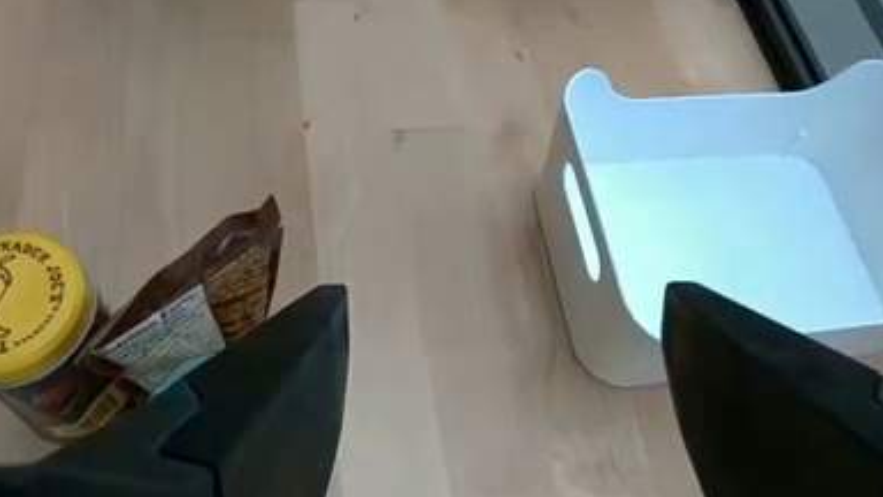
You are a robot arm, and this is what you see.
The lateral correction needed for the brown packet at <201, 304> is to the left.
Along where the gripper points, the separation between its tips and the brown packet at <201, 304> is 4.8 inches.
The yellow-lidded jar is positioned to the gripper's left.
The axial distance from the jaws to the yellow-lidded jar is 4.2 inches.
